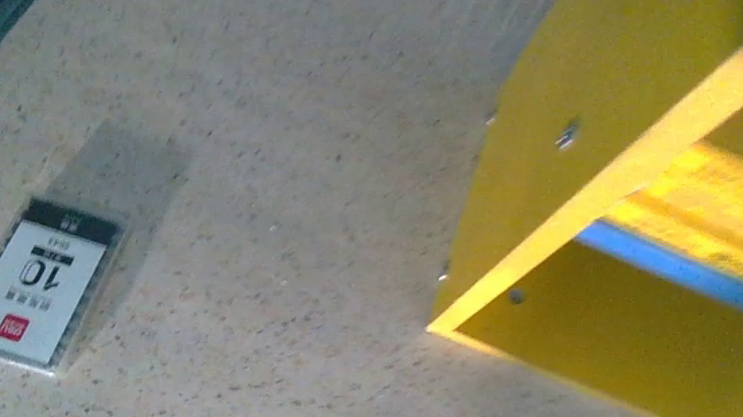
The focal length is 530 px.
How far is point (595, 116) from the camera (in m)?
0.176
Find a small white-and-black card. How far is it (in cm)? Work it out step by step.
Location: (35, 295)
Edges: (3, 360), (71, 209)
Span in the image = √((71 − 3)² + (360 − 209)²) = 166 px
Actual span ≈ 8.4 cm
Depth = focal length × actual span ÷ span in the image = 530 × 8.4 ÷ 166 = 26.8 cm
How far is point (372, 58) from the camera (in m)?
0.373
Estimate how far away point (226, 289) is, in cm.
29.0
